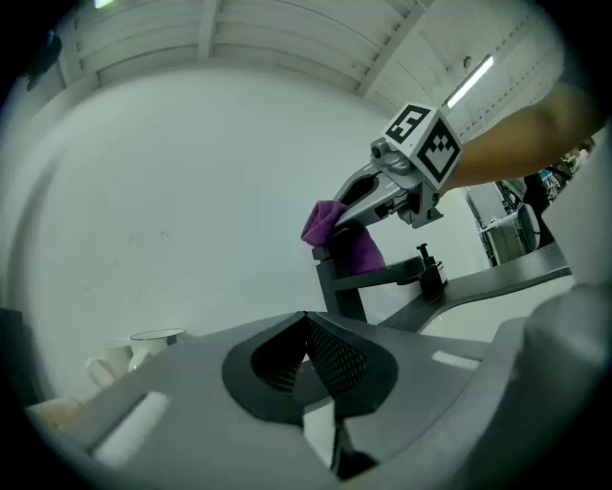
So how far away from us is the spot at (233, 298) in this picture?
Approximately 203 mm.

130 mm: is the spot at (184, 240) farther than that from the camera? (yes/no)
Yes.

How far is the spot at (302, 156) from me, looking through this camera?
Approximately 370 mm.

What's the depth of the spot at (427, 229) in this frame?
Approximately 489 mm.

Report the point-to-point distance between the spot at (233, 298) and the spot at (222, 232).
Approximately 114 mm.

